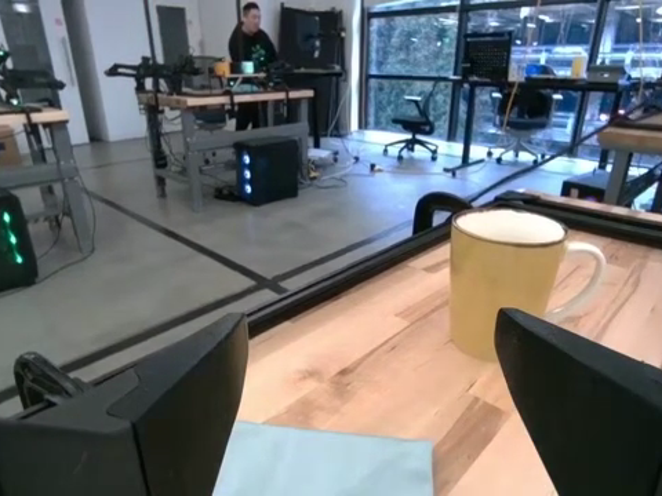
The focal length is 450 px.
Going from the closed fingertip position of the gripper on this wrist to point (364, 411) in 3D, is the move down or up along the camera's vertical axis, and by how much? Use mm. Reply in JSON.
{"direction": "down", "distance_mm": 107}

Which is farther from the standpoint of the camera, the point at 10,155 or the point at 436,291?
the point at 10,155

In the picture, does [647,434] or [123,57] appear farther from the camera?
[123,57]

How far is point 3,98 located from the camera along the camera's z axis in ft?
8.420

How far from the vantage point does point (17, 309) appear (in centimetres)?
211.2

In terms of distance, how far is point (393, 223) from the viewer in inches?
126.15

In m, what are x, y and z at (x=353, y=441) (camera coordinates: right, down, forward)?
(0.016, 0.134, 0.307)

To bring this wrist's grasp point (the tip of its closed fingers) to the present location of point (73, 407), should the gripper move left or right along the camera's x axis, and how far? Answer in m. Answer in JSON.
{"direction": "left", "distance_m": 0.046}

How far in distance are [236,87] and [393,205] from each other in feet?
4.965

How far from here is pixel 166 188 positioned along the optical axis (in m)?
4.049

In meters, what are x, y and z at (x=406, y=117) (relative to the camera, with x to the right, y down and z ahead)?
(0.870, -1.507, 5.185)

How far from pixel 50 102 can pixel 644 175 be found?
10.706ft

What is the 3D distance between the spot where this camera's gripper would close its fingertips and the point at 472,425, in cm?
26.8

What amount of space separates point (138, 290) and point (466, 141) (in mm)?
3723

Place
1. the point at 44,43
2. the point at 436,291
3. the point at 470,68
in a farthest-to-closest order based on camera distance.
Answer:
the point at 44,43
the point at 470,68
the point at 436,291

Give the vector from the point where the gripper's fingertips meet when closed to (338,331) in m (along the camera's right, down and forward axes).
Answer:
(-0.002, 0.064, 0.339)

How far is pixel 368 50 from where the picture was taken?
5489 mm

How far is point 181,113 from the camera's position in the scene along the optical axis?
3.261m

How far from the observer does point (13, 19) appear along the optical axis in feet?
14.634

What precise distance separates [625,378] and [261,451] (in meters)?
0.276

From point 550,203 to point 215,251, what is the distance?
2224 millimetres

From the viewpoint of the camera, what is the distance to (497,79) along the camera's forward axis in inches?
150.09

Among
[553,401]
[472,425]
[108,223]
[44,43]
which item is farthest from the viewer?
[44,43]

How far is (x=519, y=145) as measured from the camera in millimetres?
4768

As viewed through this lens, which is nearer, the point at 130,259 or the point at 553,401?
the point at 553,401

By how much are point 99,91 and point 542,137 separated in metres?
4.859

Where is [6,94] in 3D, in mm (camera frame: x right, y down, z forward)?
(-1893, -896, 2573)
